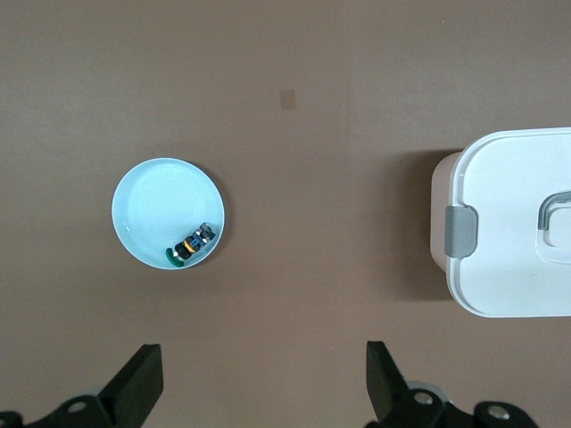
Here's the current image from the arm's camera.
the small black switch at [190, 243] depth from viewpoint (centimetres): 55
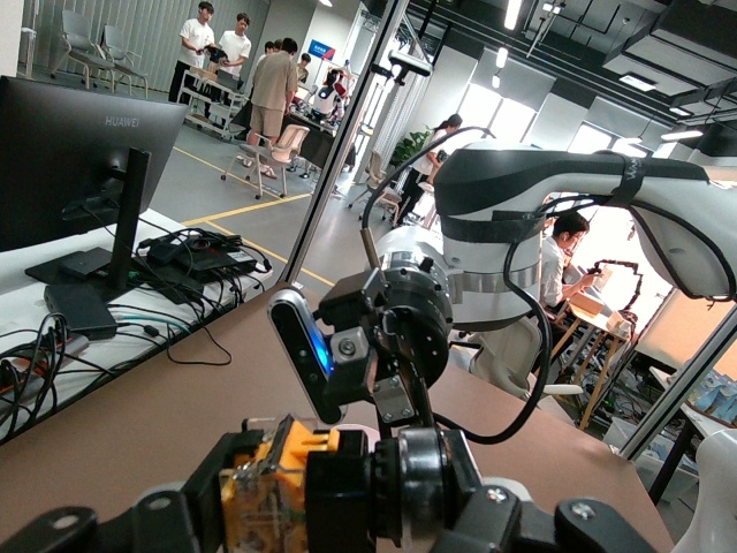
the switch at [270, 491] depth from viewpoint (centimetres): 12
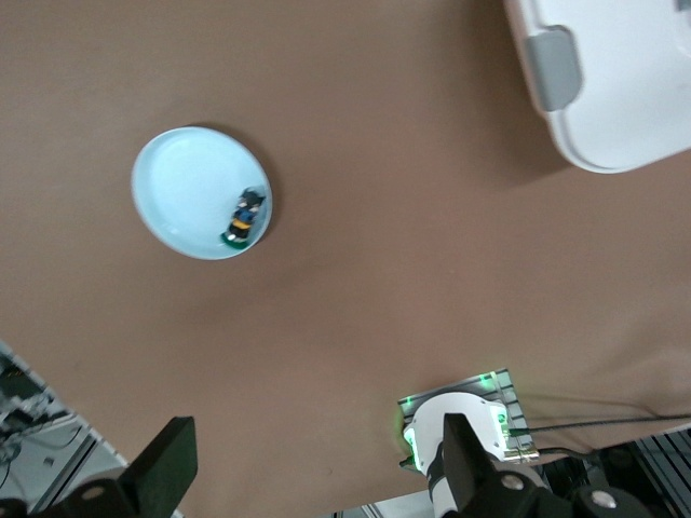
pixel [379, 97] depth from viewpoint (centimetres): 51
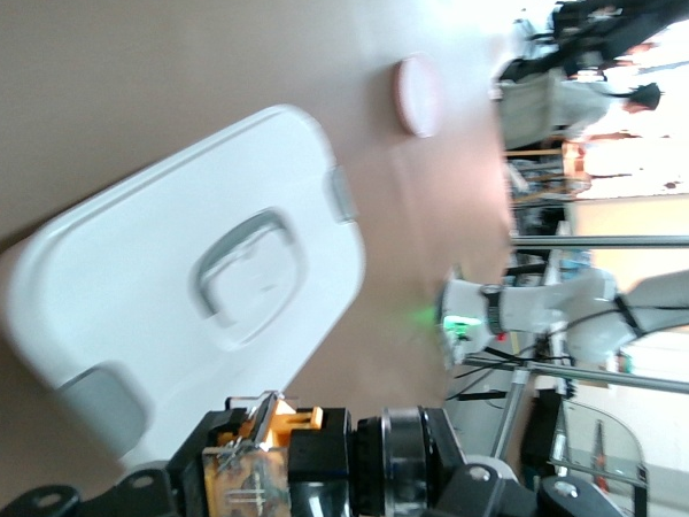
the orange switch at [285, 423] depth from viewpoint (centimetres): 14
